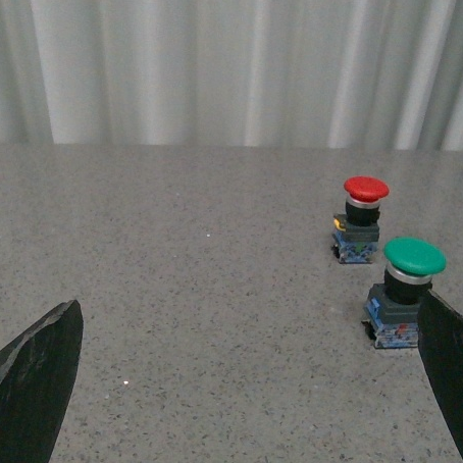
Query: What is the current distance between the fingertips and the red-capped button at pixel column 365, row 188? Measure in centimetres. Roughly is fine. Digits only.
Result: 29
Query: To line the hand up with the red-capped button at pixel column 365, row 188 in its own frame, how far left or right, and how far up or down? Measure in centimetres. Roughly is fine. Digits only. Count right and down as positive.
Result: [13, 8]
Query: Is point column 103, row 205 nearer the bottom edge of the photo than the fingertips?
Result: no
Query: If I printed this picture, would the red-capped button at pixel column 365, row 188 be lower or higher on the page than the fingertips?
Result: higher
